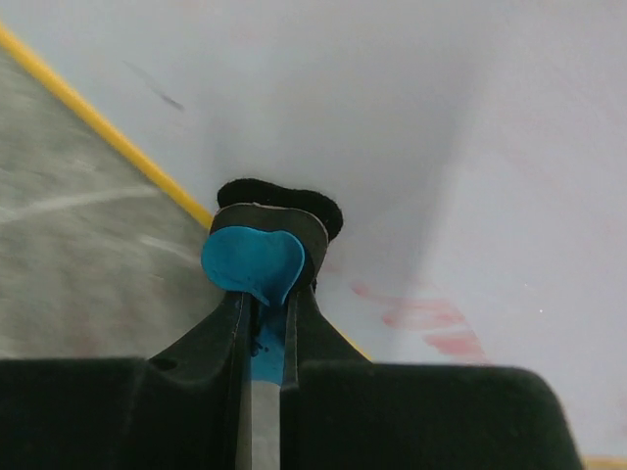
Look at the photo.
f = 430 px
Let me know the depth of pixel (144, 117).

The camera is 132mm from pixel (144, 117).

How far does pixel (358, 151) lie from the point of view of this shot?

Maybe 161mm.

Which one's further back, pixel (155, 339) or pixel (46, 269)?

The more distant is pixel (155, 339).

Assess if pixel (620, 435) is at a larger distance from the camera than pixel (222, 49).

Yes

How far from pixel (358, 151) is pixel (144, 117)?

Roughly 76mm.

